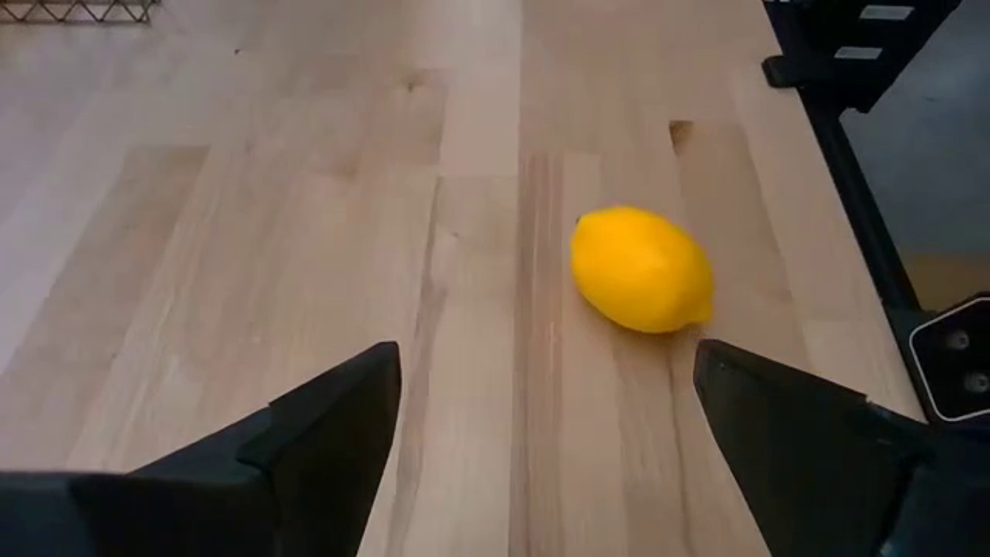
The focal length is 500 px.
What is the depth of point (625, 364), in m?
0.232
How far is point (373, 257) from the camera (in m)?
0.261
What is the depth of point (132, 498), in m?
0.041
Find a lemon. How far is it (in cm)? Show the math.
Pixel: (641, 269)
Edge pixels: (573, 269), (710, 269)
Size in the image = 710 - 573 = 137 px
Physical size ~ 5.9 cm
Distance = focal length * physical size / size in the image = 500 * 5.9 / 137 = 21.5 cm
